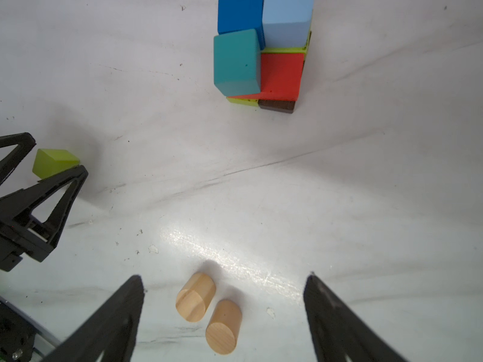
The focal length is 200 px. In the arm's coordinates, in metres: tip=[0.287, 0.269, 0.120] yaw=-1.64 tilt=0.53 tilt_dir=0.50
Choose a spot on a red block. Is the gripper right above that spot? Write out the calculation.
Red block: at (282, 67)
Spot straight below the gripper: (253, 223)
Gap right in the image: about 0.027 m
Gap up in the image: about 0.123 m
Image right, in the arm's axes = (cos(yaw), sin(yaw)) = (cos(-1.64), sin(-1.64)) = (-0.069, -0.998)
Image up, in the arm's axes = (-sin(yaw), cos(yaw)) = (0.998, -0.069)
Move = gap right * image right + gap up * image up = 0.027 * (-0.069, -0.998) + 0.123 * (0.998, -0.069) = (0.121, -0.035) m
New position = tip + move = (0.287, 0.269) + (0.121, -0.035) = (0.408, 0.234) m
Distance to move = sqrt(0.121^2 + (-0.035)^2) = 0.126 m
Lined up (within 0.02 m)? 0.126 >= 0.02, so no
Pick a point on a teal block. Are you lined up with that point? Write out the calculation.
Teal block: at (236, 47)
Spot straight below the gripper: (253, 223)
Gap right in the image: about -0.003 m
Gap up in the image: about 0.126 m
Image right, in the arm's axes = (cos(yaw), sin(yaw)) = (cos(-1.64), sin(-1.64)) = (-0.069, -0.998)
Image up, in the arm's axes = (-sin(yaw), cos(yaw)) = (0.998, -0.069)
Move = gap right * image right + gap up * image up = -0.003 * (-0.069, -0.998) + 0.126 * (0.998, -0.069) = (0.126, -0.006) m
New position = tip + move = (0.287, 0.269) + (0.126, -0.006) = (0.413, 0.263) m
Distance to move = sqrt(0.126^2 + (-0.006)^2) = 0.126 m
Lined up (within 0.02 m)? 0.126 >= 0.02, so no
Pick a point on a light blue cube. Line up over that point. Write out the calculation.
Light blue cube: at (286, 18)
Spot straight below the gripper: (253, 223)
Gap right in the image: about 0.030 m
Gap up in the image: about 0.137 m
Image right, in the arm's axes = (cos(yaw), sin(yaw)) = (cos(-1.64), sin(-1.64)) = (-0.069, -0.998)
Image up, in the arm's axes = (-sin(yaw), cos(yaw)) = (0.998, -0.069)
Move = gap right * image right + gap up * image up = 0.030 * (-0.069, -0.998) + 0.137 * (0.998, -0.069) = (0.135, -0.039) m
New position = tip + move = (0.287, 0.269) + (0.135, -0.039) = (0.422, 0.230) m
Distance to move = sqrt(0.135^2 + (-0.039)^2) = 0.141 m
Lined up to begin with (within 0.02 m)? 0.141 >= 0.02, so no
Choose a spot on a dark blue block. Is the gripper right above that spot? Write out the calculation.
Dark blue block: at (238, 13)
Spot straight below the gripper: (253, 223)
Gap right in the image: about -0.001 m
Gap up in the image: about 0.146 m
Image right, in the arm's axes = (cos(yaw), sin(yaw)) = (cos(-1.64), sin(-1.64)) = (-0.069, -0.998)
Image up, in the arm's axes = (-sin(yaw), cos(yaw)) = (0.998, -0.069)
Move = gap right * image right + gap up * image up = -0.001 * (-0.069, -0.998) + 0.146 * (0.998, -0.069) = (0.146, -0.009) m
New position = tip + move = (0.287, 0.269) + (0.146, -0.009) = (0.433, 0.260) m
Distance to move = sqrt(0.146^2 + (-0.009)^2) = 0.146 m
Lined up (within 0.02 m)? 0.146 >= 0.02, so no
